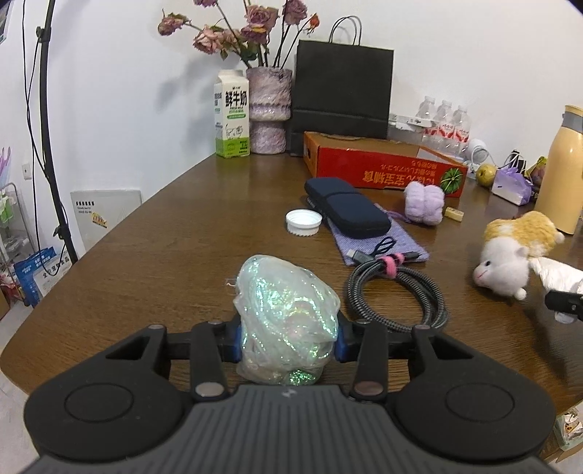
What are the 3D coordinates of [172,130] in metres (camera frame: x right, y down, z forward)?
(-0.388, -0.369, 0.785)

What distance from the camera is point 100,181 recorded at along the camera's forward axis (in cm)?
88.1

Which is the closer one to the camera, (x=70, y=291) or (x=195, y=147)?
(x=70, y=291)

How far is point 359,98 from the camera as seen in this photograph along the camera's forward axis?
24.11 inches

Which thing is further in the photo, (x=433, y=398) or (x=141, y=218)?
(x=141, y=218)

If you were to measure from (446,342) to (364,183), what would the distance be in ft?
1.403

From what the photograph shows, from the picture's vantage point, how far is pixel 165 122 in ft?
2.535

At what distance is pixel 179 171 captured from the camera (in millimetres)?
856

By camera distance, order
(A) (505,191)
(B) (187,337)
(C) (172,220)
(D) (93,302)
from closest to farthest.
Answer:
1. (B) (187,337)
2. (D) (93,302)
3. (C) (172,220)
4. (A) (505,191)

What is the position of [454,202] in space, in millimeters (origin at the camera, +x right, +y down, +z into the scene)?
(327, -79, 465)

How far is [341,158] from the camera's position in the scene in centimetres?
45.0

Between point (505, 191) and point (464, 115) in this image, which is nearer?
point (505, 191)

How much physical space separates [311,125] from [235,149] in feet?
0.677

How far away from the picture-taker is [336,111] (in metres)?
0.636

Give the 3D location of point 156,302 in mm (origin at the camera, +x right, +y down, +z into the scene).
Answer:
(-111, 50, 202)

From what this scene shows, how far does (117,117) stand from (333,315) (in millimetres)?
1027

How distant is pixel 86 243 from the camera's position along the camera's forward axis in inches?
40.41

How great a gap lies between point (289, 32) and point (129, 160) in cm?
70.2

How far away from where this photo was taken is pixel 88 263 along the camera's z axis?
23.8 cm

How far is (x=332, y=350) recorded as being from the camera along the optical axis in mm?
115

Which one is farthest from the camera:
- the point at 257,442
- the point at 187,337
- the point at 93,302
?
the point at 93,302

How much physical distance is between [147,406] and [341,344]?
0.264ft

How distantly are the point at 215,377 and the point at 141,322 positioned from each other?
153 millimetres
